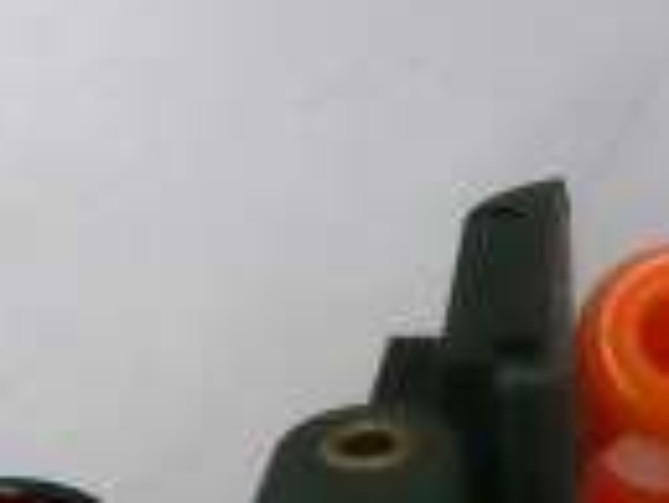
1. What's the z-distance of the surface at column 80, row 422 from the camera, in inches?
About 10.3 inches.
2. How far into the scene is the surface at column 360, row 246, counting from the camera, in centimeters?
The depth is 30.3 centimeters.
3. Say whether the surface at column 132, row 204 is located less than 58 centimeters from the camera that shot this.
yep
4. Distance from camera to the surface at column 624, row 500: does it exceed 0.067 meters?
yep
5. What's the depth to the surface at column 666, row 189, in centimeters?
Roughly 31.9 centimeters from the viewpoint.
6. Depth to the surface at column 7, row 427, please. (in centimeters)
I'd estimate 26.2 centimeters.
